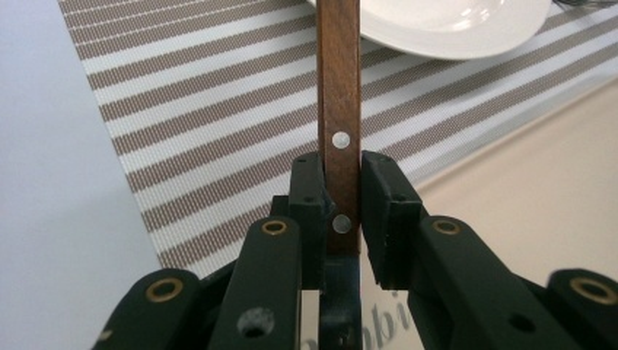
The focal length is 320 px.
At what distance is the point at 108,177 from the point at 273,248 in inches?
5.37

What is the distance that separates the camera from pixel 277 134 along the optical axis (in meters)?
0.186

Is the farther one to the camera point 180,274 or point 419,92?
point 419,92

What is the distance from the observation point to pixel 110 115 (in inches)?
6.84

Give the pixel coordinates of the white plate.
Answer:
(452,28)

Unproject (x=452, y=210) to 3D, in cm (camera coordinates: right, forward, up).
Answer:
(8.3, 18.1, -2.0)

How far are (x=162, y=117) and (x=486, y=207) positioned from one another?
195 mm

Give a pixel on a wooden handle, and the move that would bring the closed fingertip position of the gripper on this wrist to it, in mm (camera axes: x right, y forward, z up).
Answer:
(338, 94), offset (-1, -15, 27)

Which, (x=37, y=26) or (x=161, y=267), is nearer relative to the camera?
(x=161, y=267)

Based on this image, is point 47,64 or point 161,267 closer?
point 161,267

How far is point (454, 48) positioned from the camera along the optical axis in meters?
0.190

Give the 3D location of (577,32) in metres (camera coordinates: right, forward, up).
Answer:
(0.232, 0.271, 0.123)

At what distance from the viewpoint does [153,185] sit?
0.536ft

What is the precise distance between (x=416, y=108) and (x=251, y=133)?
0.360ft

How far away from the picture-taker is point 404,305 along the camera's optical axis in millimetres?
157

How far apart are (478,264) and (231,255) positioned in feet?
0.398

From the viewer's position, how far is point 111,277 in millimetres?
144

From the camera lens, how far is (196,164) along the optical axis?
0.171 m

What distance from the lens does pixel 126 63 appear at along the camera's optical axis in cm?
18.8
